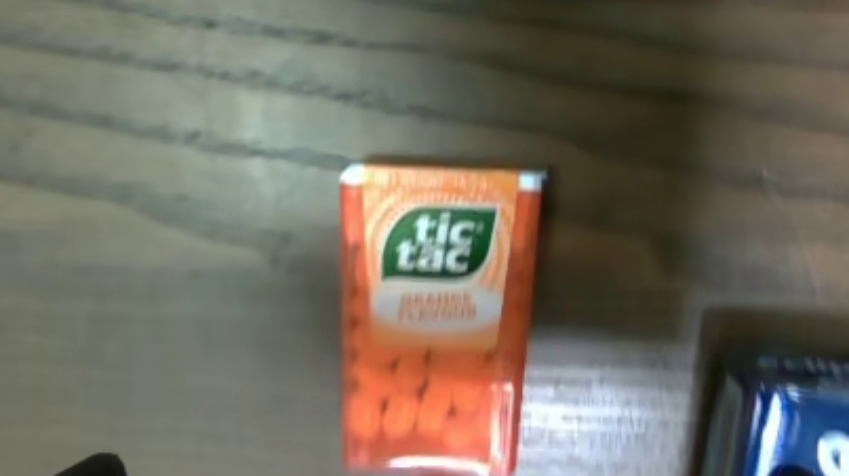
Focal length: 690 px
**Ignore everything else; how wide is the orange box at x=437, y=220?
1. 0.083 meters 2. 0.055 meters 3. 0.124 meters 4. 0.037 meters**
4

